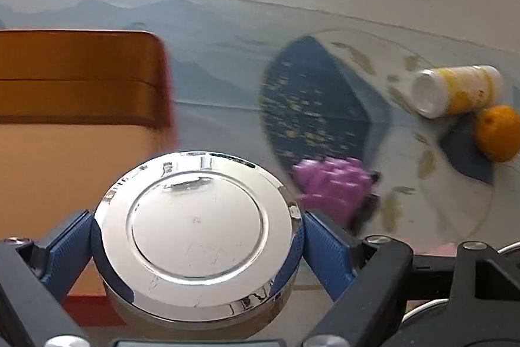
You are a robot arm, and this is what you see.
Input: I'd like the distance from the camera to the orange located at (499, 126). Use m.
Output: 0.333 metres from the camera.
Input: Teleop here, how wide is the round chrome-lidded tin located at (200, 233) so I can set the jaws? Use m.
Output: I'd say 0.062 metres.
